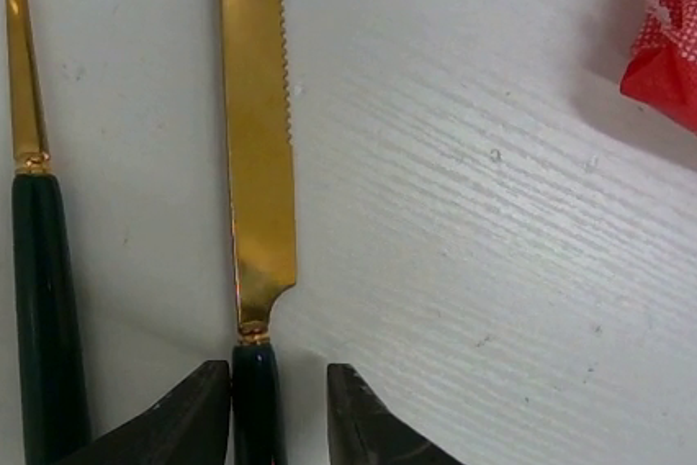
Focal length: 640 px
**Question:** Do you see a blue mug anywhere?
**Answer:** no

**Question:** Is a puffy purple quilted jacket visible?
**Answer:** no

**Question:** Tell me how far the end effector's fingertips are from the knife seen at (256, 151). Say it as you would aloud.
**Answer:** five centimetres

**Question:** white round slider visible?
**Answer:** no

